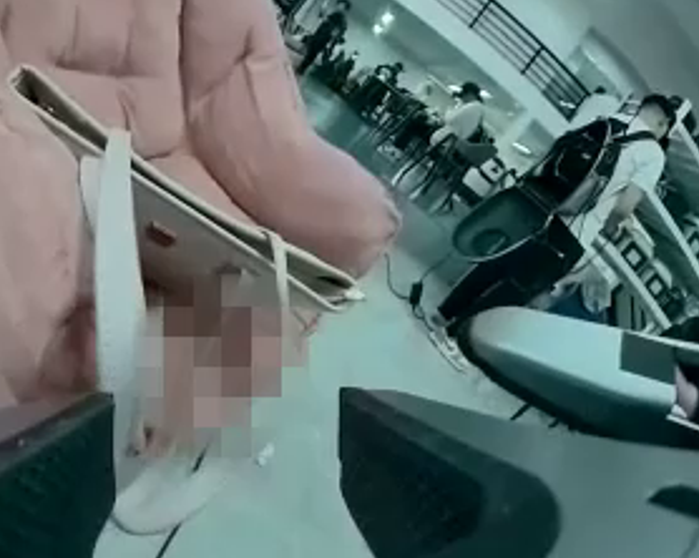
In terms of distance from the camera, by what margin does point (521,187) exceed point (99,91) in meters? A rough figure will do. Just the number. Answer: 1.46
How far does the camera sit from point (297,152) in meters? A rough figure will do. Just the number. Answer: 0.61
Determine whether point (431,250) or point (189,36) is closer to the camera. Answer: point (189,36)
